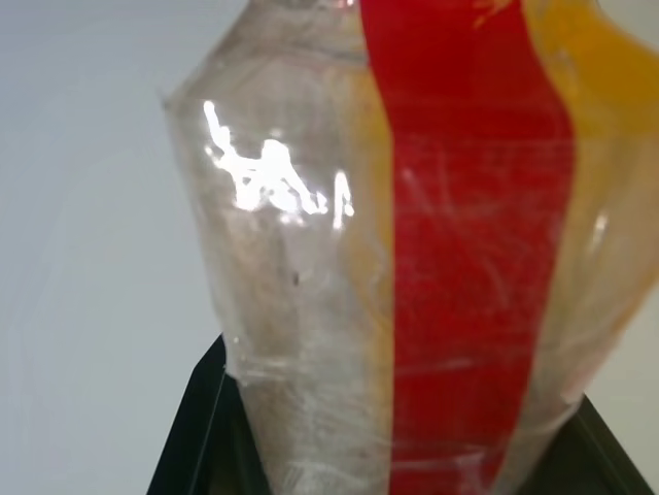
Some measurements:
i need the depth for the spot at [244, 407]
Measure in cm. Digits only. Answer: 6.9
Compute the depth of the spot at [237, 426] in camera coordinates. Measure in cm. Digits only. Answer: 6.6
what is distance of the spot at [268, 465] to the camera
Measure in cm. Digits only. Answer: 6.9
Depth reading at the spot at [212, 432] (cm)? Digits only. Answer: 6.1
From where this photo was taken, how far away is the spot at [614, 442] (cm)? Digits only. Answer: 6.5
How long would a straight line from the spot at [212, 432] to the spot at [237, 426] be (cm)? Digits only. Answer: 0.5
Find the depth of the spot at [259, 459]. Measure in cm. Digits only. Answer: 6.9
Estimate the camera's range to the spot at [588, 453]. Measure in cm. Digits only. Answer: 6.5
